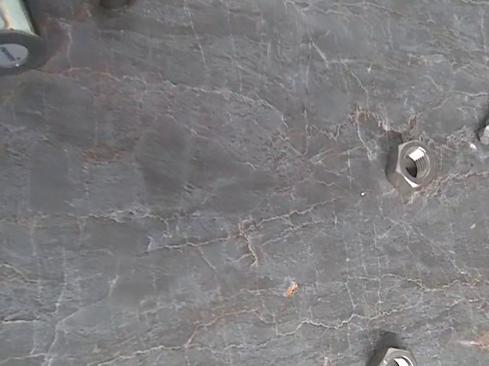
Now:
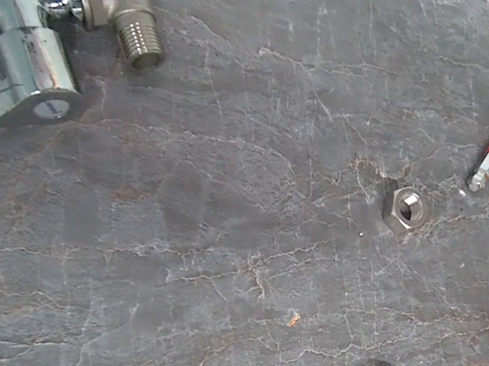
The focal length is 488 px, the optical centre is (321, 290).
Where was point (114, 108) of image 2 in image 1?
[83, 55]
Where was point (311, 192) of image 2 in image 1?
[307, 148]
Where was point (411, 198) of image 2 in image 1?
[417, 152]
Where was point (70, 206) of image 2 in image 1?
[36, 168]
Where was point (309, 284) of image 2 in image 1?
[306, 250]
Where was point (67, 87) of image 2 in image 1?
[23, 28]
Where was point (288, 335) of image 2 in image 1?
[284, 306]
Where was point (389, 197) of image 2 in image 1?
[393, 152]
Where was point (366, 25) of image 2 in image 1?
out of view
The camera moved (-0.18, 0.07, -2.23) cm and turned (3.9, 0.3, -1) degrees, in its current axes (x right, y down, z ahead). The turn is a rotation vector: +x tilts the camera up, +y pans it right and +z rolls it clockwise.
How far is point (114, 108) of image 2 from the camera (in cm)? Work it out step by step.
Same point in image 1: (83, 55)
Lens distortion: small, but non-square pixels can throw off triangulation
Depth by eye ≈ 24.5 cm
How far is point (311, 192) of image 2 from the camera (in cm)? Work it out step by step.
Same point in image 1: (307, 148)
Lens distortion: small, but non-square pixels can throw off triangulation
Depth by eye ≈ 28.1 cm
